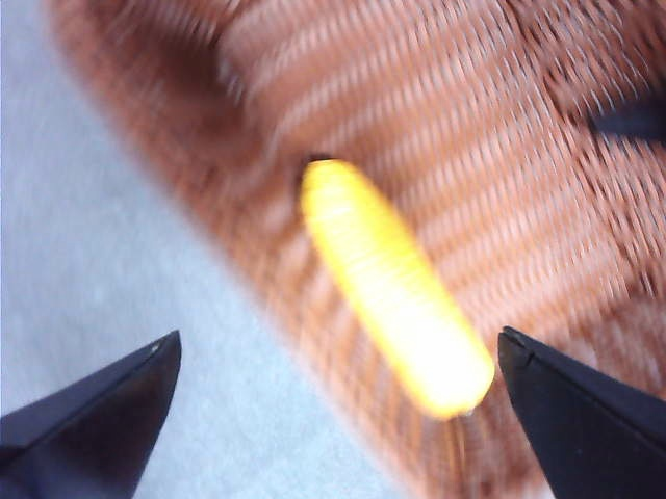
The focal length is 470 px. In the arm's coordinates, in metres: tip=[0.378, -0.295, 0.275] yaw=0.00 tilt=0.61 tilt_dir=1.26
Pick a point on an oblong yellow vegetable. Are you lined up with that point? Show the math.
Oblong yellow vegetable: at (395, 287)
Going straight down, the gripper lands at: (273, 352)
Gap right in the picture ≈ 0.061 m
Gap up in the picture ≈ 0.037 m
Picture right, in the arm's axes = (cos(yaw), sin(yaw)) = (cos(0.00), sin(0.00)) = (1.000, 0.000)
Picture up, in the arm's axes = (-sin(yaw), cos(yaw)) = (0.000, 1.000)
Move = gap right · picture right + gap up · picture up = 0.061 · (1.000, 0.000) + 0.037 · (0.000, 1.000) = (0.061, 0.037) m
Target = tip + move = (0.378, -0.295) + (0.061, 0.037) = (0.439, -0.258) m
Distance to move = √(0.061² + 0.037²) = 0.071 m
Lined up (within 0.02 m)? 0.071 ≥ 0.02, so no
